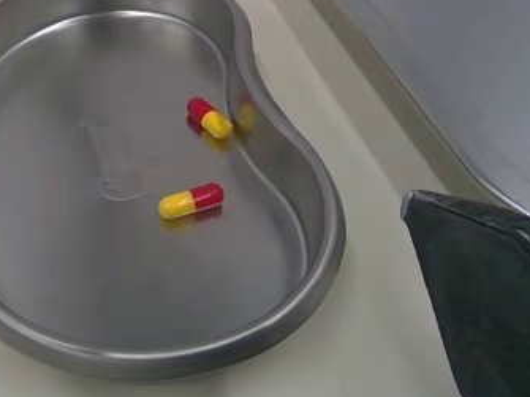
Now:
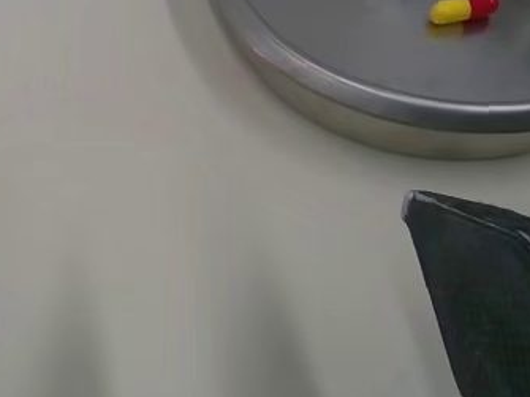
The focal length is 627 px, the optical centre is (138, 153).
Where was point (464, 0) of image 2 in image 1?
[187, 195]
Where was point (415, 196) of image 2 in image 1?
on the gripper
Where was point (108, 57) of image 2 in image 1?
out of view
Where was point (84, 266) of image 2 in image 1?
out of view
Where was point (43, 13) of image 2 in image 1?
out of view
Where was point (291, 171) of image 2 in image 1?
out of view
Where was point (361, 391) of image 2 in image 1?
out of view
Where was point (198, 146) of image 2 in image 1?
out of view
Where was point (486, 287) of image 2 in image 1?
on the gripper
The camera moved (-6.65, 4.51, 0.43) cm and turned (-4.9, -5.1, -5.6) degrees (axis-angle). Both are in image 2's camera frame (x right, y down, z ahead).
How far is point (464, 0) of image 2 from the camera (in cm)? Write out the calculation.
Match in image 1: (187, 195)
Lens distortion: small
Corrected for the turn = (187, 195) rotated by (4.9, 5.1, 5.6) degrees = (242, 149)
Shift in x = 242 − 464 = -222 px
Pixels from centre = 242 − 138 = 104 px
Depth = (focal length × move right − pixels from centre × move ahead) ÷ shift = (627 × (-6.65) − 104 × 0.43) ÷ (-222) = (-4169.55 − 44.72) ÷ (-222) = -4214.27 ÷ (-222) = 19.0 cm
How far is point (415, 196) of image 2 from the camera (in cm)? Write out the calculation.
Match in image 1: it moves with the camera, so can't triangulate
Estimated depth ≈ 10.0 cm
